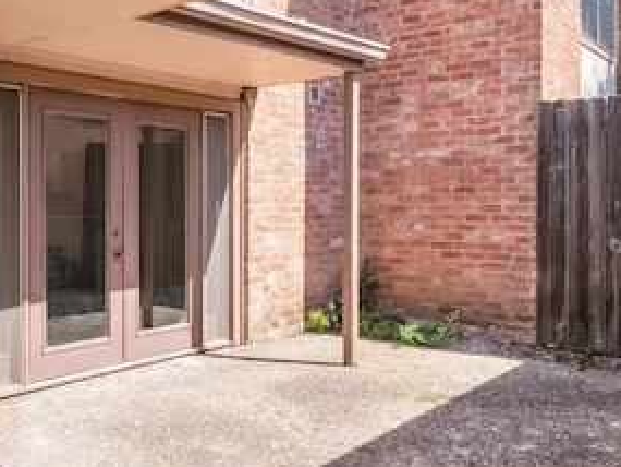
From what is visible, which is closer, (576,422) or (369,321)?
(576,422)

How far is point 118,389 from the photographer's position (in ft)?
16.9

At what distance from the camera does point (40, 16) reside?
3994 millimetres

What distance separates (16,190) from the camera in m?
4.83

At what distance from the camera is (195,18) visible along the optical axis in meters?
4.30

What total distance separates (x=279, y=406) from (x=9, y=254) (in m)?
2.11

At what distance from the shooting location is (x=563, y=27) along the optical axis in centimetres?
719

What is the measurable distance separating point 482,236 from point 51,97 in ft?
13.5

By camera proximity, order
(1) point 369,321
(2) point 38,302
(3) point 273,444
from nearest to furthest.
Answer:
(3) point 273,444 → (2) point 38,302 → (1) point 369,321

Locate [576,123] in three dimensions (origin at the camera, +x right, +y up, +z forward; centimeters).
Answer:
(232, 97, 654)

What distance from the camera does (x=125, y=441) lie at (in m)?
4.09

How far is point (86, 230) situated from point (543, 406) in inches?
137

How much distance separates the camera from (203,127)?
628 centimetres

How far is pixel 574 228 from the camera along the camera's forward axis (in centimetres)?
655

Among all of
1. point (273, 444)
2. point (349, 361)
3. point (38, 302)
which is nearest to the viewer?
point (273, 444)

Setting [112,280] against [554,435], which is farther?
[112,280]

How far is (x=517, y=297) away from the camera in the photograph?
6787mm

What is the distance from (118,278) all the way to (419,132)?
3.42 m

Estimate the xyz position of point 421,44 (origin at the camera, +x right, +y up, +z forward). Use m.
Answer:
(1.10, 1.89, 7.33)

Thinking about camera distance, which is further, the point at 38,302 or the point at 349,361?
the point at 349,361

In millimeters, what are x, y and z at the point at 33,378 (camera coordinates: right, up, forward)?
(-1960, -1025, 4993)

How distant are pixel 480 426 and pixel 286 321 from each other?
2.94 m

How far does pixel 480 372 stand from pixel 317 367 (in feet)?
4.30
